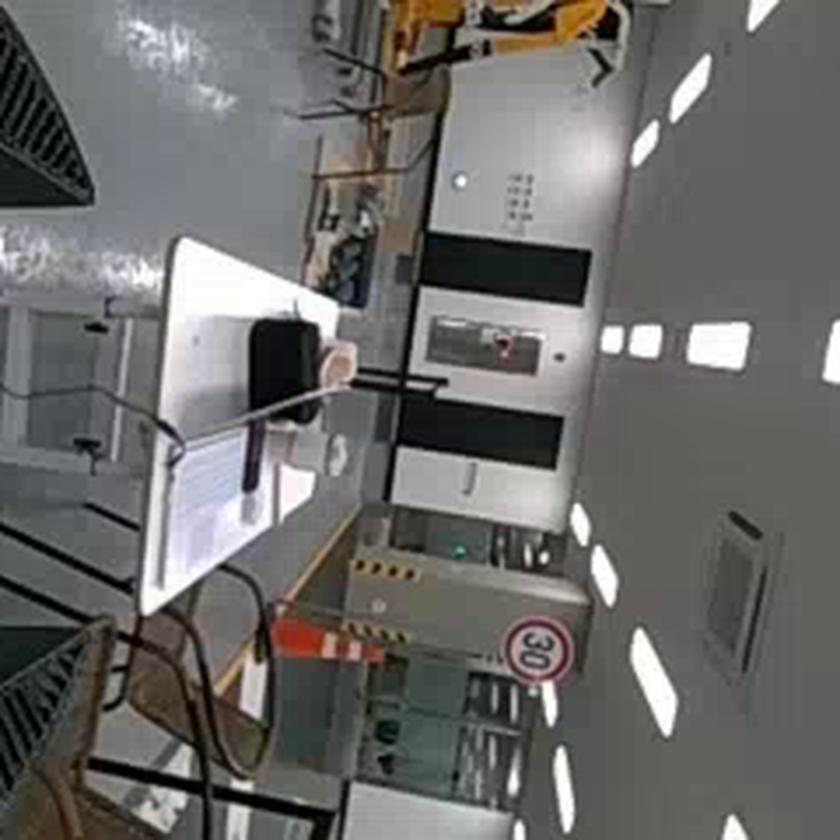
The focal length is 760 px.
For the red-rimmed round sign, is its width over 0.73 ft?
yes
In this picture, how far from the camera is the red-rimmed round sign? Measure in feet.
15.8 ft
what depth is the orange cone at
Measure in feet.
15.7 ft
